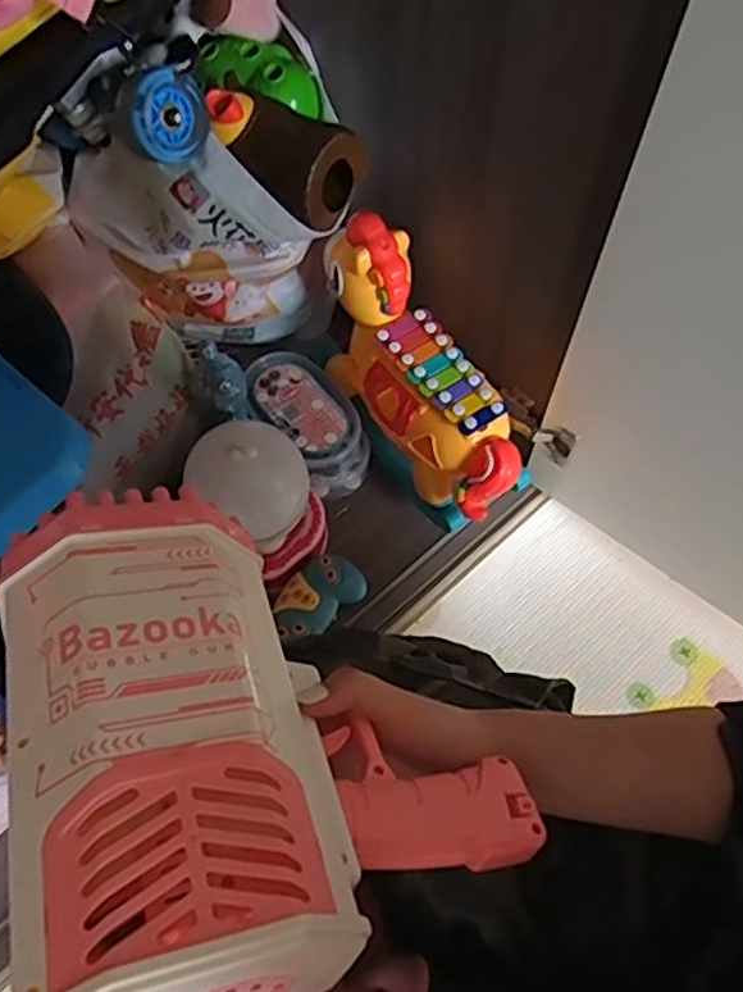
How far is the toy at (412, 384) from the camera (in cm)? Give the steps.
Edge pixels: (329, 240), (487, 511)
Actual size ≈ 30.9 cm
Size in pixels = √((487 − 329)² + (511 − 240)²) = 314 px
Focal length ≈ 750 px
Distance from the camera = focal length × actual size / size in pixels = 750 × 30.9 / 314 = 73.8 cm
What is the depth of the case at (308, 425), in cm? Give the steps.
Edge pixels: (256, 358), (360, 486)
Actual size ≈ 18.2 cm
Size in pixels = √((360 − 256)² + (486 − 358)²) = 165 px
Distance from the camera = focal length × actual size / size in pixels = 750 × 18.2 / 165 = 82.7 cm
